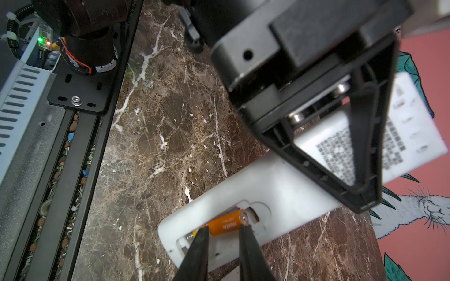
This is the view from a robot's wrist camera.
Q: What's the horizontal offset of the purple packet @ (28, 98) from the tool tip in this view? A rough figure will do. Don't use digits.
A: no purple packet visible
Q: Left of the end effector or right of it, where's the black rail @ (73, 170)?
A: left
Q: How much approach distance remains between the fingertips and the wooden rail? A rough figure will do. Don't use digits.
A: wooden rail not found
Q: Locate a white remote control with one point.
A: (268, 185)
